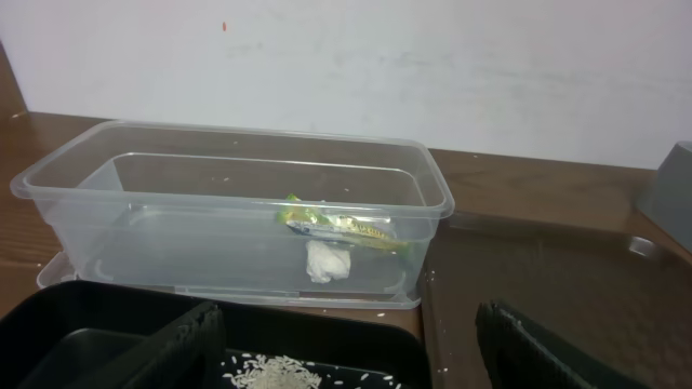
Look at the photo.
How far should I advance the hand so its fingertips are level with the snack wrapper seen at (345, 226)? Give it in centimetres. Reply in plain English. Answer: Counting only the direction the gripper points, the snack wrapper seen at (345, 226) is ahead of the jaw tips by 15.7 cm.
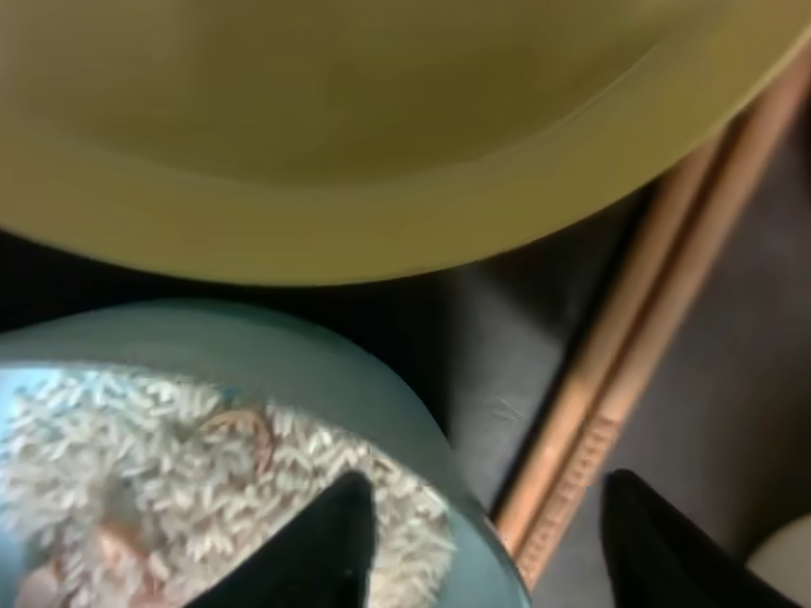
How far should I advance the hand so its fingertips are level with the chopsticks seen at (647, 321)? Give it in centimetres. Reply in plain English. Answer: Counting only the direction the gripper points, the chopsticks seen at (647, 321) is ahead of the jaw tips by 3.0 cm.
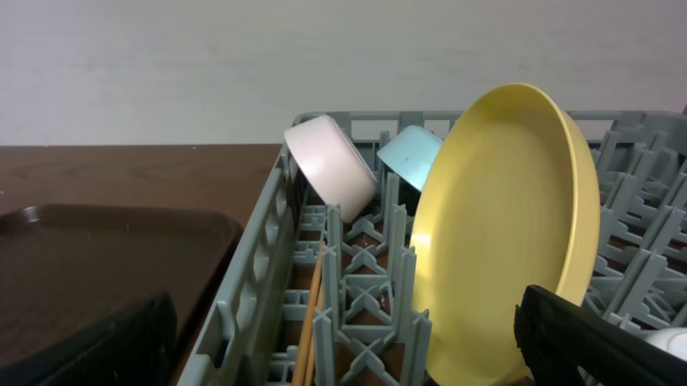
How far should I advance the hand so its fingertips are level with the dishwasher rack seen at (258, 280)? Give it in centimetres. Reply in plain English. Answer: Counting only the direction the gripper points, the dishwasher rack seen at (258, 280) is ahead of the jaw tips by 12.3 cm.
